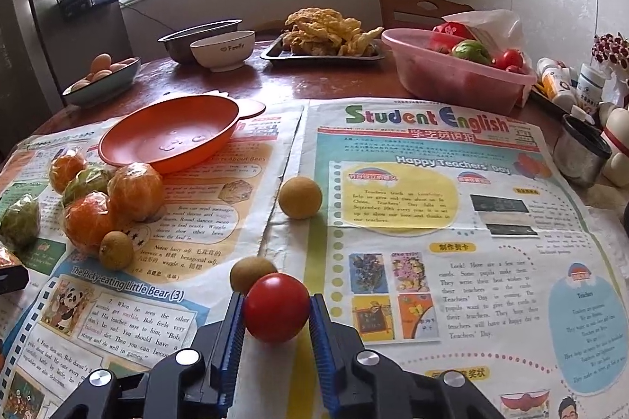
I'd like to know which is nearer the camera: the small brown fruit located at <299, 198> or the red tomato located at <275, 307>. The red tomato
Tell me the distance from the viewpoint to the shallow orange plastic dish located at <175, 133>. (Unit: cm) About 27.9cm
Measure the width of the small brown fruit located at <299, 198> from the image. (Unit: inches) About 1.0in
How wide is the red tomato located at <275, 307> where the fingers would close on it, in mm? About 25mm
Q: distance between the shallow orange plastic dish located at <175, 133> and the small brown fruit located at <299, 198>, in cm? About 18.3cm
